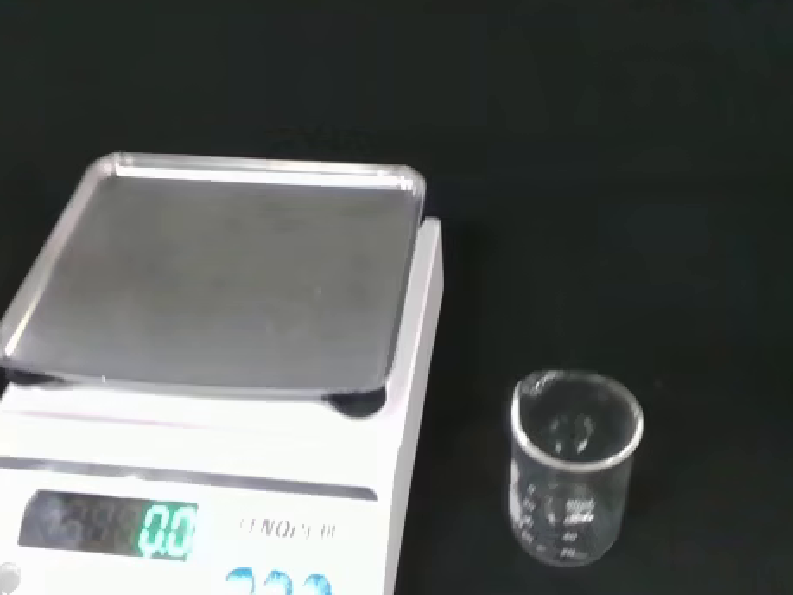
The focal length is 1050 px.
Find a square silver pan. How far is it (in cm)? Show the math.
Pixel: (211, 267)
Edges: (31, 267), (406, 284)
Size in the image = sqrt((406 - 31)^2 + (284 - 267)^2) = 375 px
Real size: about 18.3 cm
Depth = focal length * real size / size in the image = 1050 * 18.3 / 375 = 51.2 cm
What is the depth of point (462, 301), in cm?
59.0
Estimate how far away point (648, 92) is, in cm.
72.4
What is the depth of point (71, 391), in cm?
47.6
